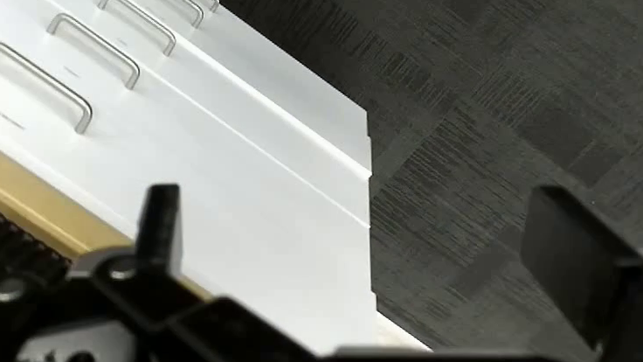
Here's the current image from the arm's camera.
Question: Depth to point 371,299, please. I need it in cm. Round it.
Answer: 68 cm

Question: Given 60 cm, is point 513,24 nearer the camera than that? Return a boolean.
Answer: false

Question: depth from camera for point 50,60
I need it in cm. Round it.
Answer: 61 cm

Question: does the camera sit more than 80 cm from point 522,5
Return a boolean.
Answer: true

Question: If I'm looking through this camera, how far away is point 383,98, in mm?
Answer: 1328 mm

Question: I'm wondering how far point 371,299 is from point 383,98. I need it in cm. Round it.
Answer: 72 cm

